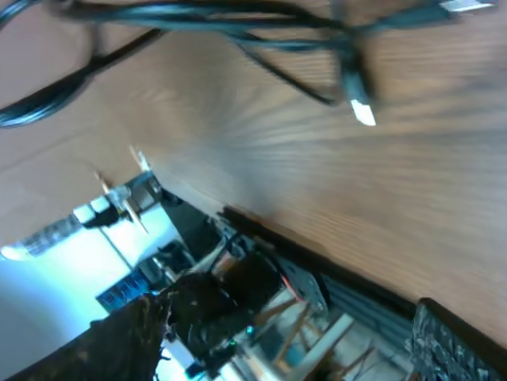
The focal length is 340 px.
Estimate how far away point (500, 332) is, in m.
0.240
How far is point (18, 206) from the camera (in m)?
0.759
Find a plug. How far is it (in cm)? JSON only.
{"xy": [362, 111], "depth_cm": 21.8}
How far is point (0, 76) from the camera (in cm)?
68.5
